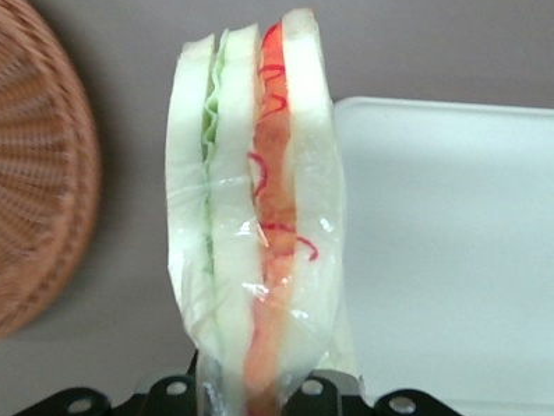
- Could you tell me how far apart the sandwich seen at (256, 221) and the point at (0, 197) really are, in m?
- 0.342m
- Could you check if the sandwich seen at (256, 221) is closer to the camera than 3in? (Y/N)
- N
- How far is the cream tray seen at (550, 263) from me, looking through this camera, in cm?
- 41.8cm
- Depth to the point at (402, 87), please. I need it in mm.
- 390mm
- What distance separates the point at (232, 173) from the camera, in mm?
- 140mm
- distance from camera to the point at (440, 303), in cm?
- 43.3cm
